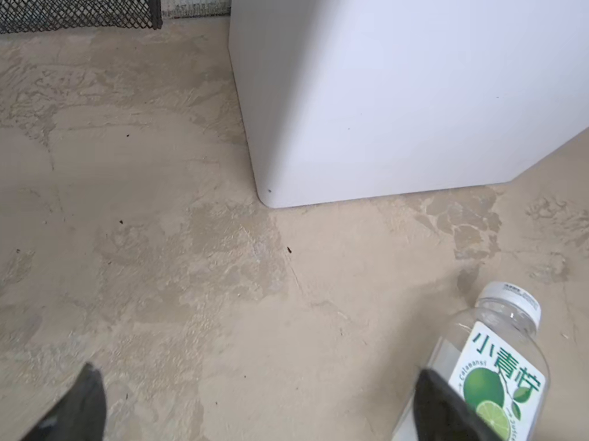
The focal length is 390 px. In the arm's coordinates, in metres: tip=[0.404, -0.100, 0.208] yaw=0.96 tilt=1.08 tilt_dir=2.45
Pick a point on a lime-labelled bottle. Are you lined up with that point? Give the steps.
Lime-labelled bottle: at (487, 357)
Spot straight below the gripper: (212, 429)
Gap right in the picture ≈ 0.177 m
Gap up in the picture ≈ 0.035 m
Picture right, in the arm's axes = (cos(yaw), sin(yaw)) = (cos(0.96), sin(0.96)) = (0.574, 0.819)
Picture up, in the arm's axes = (-sin(yaw), cos(yaw)) = (-0.819, 0.574)
Move = gap right × picture right + gap up × picture up = 0.177 × (0.574, 0.819) + 0.035 × (-0.819, 0.574) = (0.073, 0.165) m
Goal = tip + move = (0.404, -0.100) + (0.073, 0.165) = (0.477, 0.065) m
Distance to move = √(0.073² + 0.165²) = 0.180 m
Lined up (within 0.02 m)? 0.180 ≥ 0.02, so no
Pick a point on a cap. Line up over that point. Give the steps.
Cap: at (507, 292)
Spot straight below the gripper: (212, 429)
Gap right in the picture ≈ 0.210 m
Gap up in the picture ≈ 0.076 m
Picture right, in the arm's axes = (cos(yaw), sin(yaw)) = (cos(0.96), sin(0.96)) = (0.574, 0.819)
Picture up, in the arm's axes = (-sin(yaw), cos(yaw)) = (-0.819, 0.574)
Move = gap right × picture right + gap up × picture up = 0.210 × (0.574, 0.819) + 0.076 × (-0.819, 0.574) = (0.058, 0.216) m
Goal = tip + move = (0.404, -0.100) + (0.058, 0.216) = (0.462, 0.116) m
Distance to move = √(0.058² + 0.216²) = 0.224 m
Lined up already (within 0.02 m)? 0.224 ≥ 0.02, so no
